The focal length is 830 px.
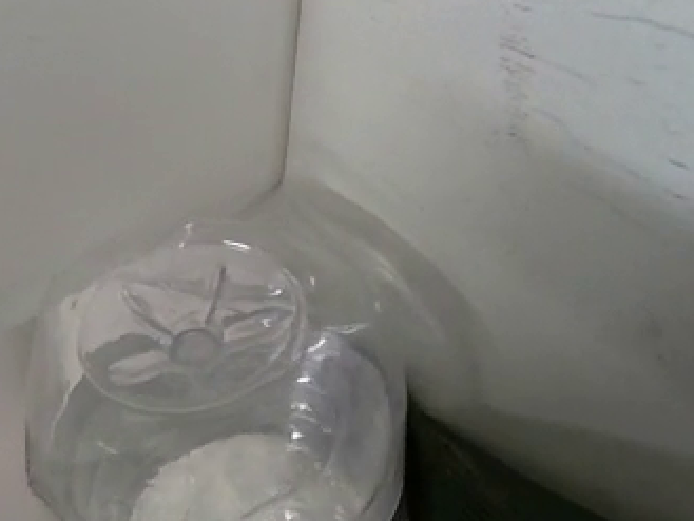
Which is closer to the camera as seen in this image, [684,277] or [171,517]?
[684,277]

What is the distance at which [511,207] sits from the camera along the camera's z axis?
10.8cm

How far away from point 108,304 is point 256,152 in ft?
0.120

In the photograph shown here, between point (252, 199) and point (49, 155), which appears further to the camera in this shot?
point (252, 199)

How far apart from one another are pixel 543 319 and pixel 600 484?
2.3 centimetres

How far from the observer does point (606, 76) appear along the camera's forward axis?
90 mm

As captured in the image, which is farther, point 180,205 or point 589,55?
point 180,205

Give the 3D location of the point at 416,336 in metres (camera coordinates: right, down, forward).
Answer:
(0.011, 0.013, 0.137)

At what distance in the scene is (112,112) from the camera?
11.8 cm

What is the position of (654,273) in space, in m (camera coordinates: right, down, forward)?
(0.032, 0.002, 0.093)

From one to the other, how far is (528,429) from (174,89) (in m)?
0.071

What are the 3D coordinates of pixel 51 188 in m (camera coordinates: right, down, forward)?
(-0.044, -0.011, 0.119)

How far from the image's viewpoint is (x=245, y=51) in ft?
0.419

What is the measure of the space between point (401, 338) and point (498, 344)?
24mm

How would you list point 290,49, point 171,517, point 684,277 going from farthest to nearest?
point 290,49 > point 171,517 > point 684,277

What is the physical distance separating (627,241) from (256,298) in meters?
0.057

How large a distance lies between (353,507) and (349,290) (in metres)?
0.036

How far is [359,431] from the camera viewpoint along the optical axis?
0.408ft

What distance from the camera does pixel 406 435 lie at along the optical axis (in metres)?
0.147

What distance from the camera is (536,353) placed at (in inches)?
4.46

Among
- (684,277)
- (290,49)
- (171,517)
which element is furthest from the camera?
(290,49)

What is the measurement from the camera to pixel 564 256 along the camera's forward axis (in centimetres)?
10.3

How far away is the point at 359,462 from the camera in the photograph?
4.82 inches
